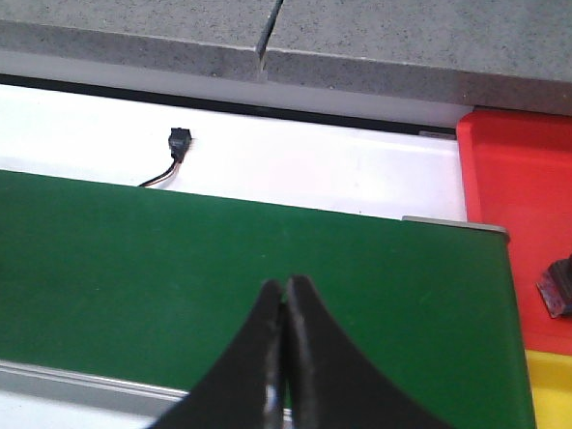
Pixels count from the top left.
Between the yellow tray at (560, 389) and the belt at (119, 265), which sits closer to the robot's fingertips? belt
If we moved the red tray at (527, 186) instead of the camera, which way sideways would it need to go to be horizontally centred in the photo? left
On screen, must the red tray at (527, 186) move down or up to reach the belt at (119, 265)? down
